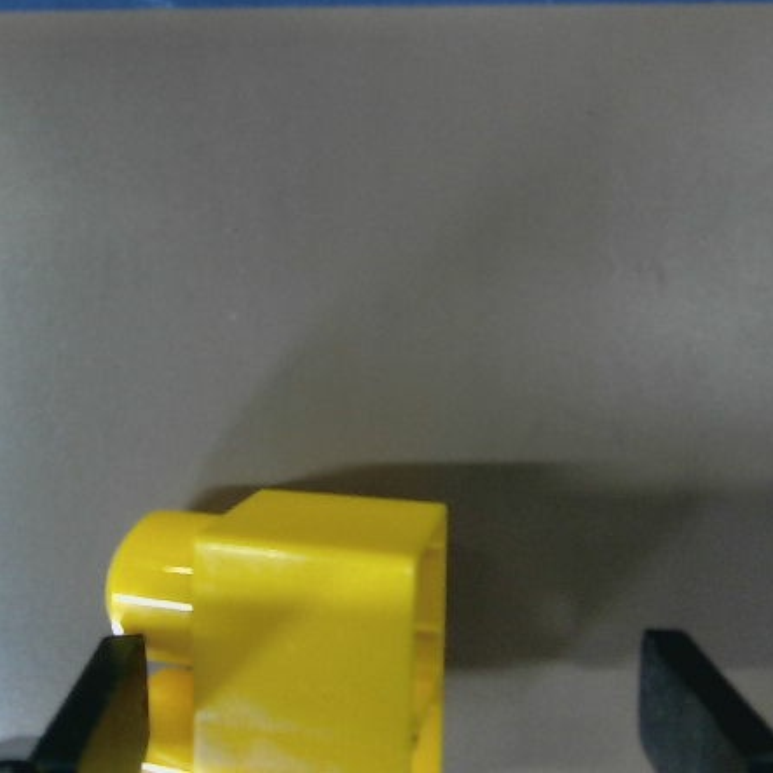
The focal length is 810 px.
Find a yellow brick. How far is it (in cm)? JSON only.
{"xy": [299, 636], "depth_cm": 13.1}
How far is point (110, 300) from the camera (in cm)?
16.3
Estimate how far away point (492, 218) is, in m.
0.156
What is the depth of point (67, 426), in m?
0.167
